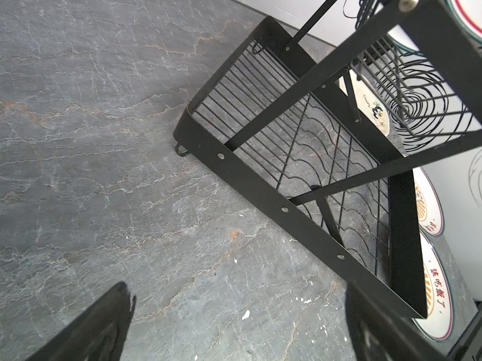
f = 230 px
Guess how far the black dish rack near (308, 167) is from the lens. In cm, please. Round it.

40 cm or so.

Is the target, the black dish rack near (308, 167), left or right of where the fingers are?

The black dish rack near (308, 167)? right.

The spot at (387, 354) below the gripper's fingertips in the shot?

Yes.

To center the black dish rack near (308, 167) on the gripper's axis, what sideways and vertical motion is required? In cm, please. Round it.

You'd move 12 cm to the right and 10 cm down.

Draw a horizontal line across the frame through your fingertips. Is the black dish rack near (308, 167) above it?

Yes.

